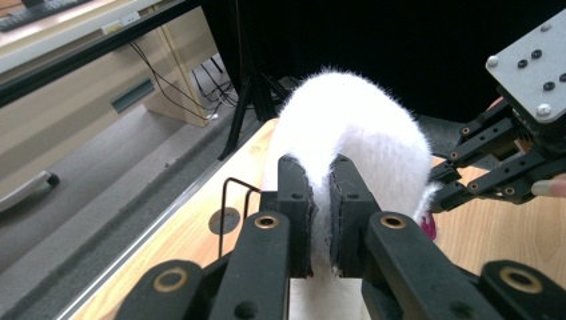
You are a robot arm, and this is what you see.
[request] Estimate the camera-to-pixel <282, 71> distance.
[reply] Depth: 1.63 m.
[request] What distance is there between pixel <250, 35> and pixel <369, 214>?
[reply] Straight line: 1.30 m.
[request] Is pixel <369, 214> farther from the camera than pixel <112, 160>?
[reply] No
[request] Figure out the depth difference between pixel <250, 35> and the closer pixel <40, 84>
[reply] Approximately 0.49 m.
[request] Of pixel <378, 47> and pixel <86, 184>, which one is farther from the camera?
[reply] Pixel <86, 184> is deeper.
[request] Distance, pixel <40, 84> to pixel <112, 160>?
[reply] They're about 0.89 m apart.
